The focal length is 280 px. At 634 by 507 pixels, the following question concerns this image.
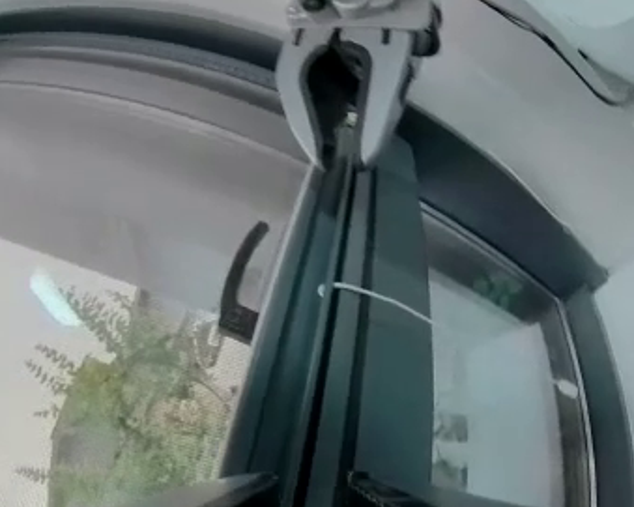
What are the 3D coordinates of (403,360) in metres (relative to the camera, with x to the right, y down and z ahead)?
(0.061, 0.072, 0.181)

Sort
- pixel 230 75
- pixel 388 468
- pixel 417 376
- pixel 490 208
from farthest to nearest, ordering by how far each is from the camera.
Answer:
pixel 490 208, pixel 230 75, pixel 417 376, pixel 388 468

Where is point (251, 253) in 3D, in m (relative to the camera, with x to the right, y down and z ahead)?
(-0.059, -0.001, 0.258)

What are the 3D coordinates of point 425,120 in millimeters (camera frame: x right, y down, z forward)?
(166, -214, 436)

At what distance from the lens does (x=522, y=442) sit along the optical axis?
35.5cm

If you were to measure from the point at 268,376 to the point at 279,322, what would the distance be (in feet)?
0.112

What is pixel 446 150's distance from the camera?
458 mm

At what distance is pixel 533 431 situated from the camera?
14.97 inches

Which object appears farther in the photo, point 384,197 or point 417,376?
point 384,197

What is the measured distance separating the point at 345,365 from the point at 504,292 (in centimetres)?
59.4

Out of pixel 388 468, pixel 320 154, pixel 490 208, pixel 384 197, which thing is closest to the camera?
pixel 388 468

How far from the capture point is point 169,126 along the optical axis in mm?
372

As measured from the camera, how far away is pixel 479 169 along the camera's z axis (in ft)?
1.530

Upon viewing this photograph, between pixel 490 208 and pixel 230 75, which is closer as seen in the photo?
pixel 230 75

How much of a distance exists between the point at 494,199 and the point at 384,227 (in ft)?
1.170

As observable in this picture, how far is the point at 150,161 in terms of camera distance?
323mm

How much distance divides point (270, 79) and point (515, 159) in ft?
1.408

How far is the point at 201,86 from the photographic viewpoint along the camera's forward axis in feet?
1.266

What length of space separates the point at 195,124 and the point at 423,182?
373 mm

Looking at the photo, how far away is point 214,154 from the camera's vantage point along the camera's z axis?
36.6 centimetres

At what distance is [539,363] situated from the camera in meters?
0.500

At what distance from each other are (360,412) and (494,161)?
496 mm
